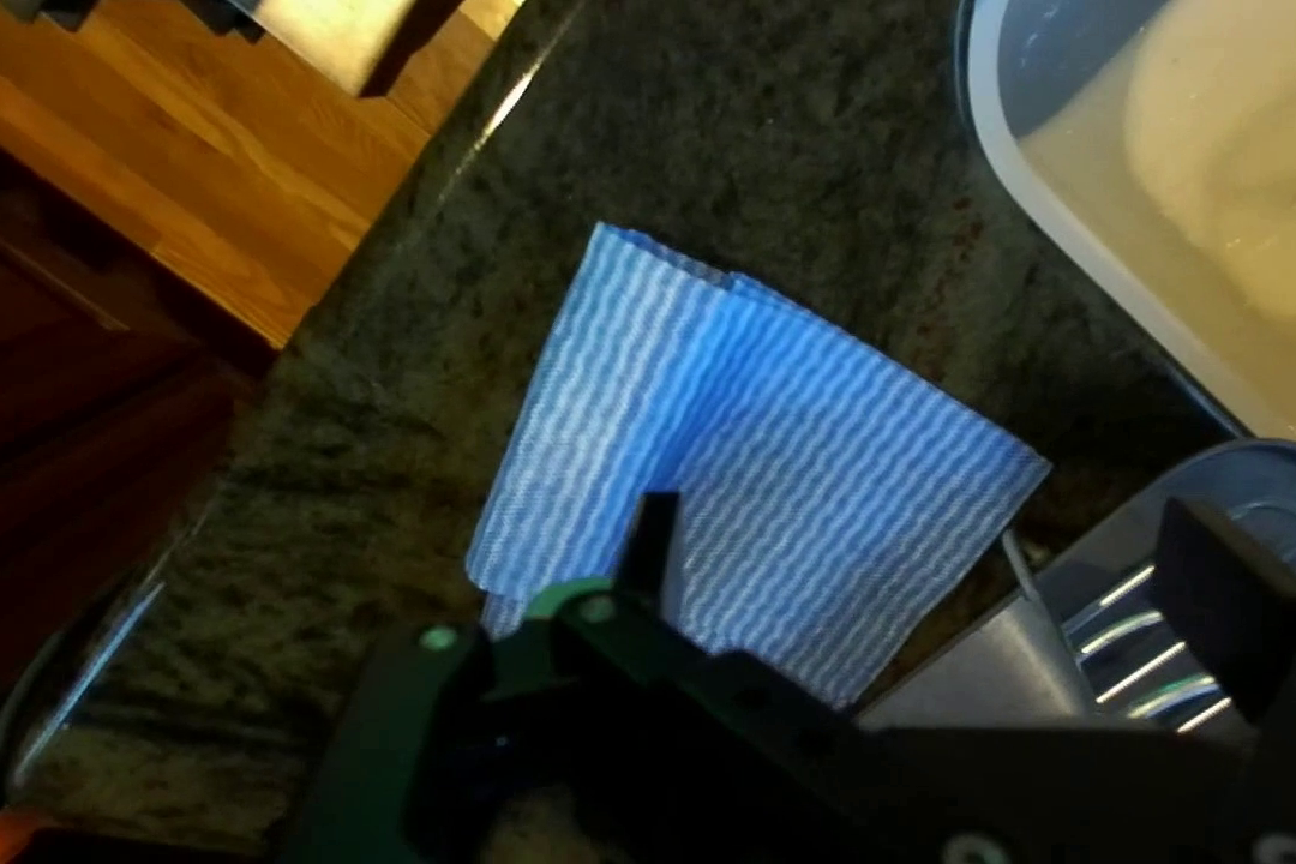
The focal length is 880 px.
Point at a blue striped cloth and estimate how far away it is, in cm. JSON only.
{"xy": [709, 397], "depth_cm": 29.0}
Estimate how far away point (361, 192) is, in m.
1.270
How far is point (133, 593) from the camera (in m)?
0.363
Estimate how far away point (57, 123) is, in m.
1.253
